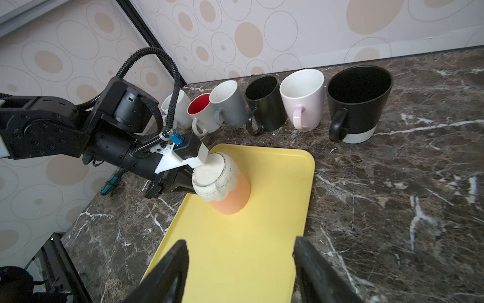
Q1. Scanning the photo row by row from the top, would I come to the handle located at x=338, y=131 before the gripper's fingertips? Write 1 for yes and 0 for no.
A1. 1.

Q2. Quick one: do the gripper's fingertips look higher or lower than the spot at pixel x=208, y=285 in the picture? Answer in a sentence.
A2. The gripper's fingertips are higher in the picture.

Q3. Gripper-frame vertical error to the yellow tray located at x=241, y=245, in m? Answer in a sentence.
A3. The gripper's vertical error to the yellow tray located at x=241, y=245, expressed in its own frame, is 0.187 metres down.

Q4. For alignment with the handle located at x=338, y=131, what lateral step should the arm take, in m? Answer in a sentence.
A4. The side offset from the fingertips to the handle located at x=338, y=131 works out to 0.155 metres to the right.

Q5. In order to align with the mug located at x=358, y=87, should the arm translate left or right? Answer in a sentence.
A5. Relative to my fingers, the mug located at x=358, y=87 is on my right.

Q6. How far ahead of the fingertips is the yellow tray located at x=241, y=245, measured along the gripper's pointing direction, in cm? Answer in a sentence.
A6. Along the gripper's pointing direction, the yellow tray located at x=241, y=245 lies ahead of the fingertips by 13.4 centimetres.

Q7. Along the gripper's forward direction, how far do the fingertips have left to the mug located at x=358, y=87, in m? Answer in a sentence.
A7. The forward distance from the fingertips along the tool axis to the mug located at x=358, y=87 is 0.256 metres.

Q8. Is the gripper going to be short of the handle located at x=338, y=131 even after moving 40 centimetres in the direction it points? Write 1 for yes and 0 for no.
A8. 0

